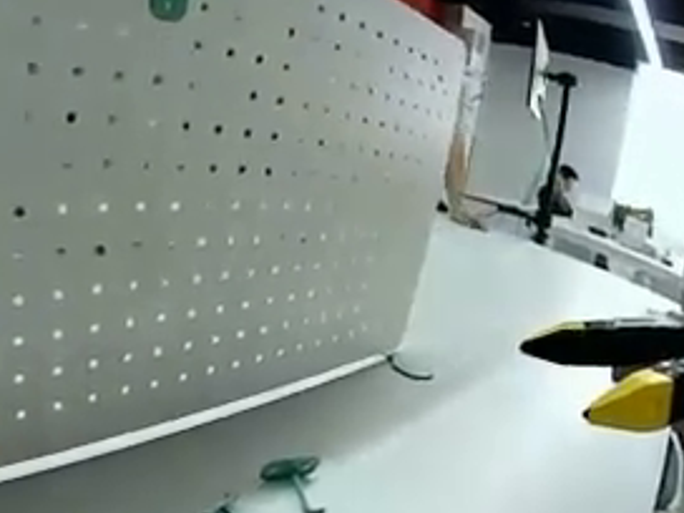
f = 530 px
As far as I can tell, the spot at (x=345, y=255) is 19.2 inches from the camera.
The segment joining the spot at (x=169, y=328) and the spot at (x=657, y=159) has a length of 221.9 inches.
Between the spot at (x=466, y=363) and the spot at (x=446, y=260), the nearer to the camera turns out to be the spot at (x=466, y=363).
